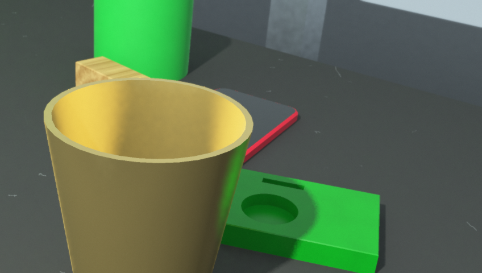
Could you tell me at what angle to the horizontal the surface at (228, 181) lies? 81°
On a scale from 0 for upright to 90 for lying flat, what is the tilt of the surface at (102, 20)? 0°
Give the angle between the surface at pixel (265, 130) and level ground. 0°
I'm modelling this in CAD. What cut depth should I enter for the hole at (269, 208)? 0.8 centimeters
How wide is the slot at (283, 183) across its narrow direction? 0.6 centimeters
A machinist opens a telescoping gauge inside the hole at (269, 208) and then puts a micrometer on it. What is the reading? 3.2 centimeters
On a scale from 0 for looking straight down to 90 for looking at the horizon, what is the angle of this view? 65°
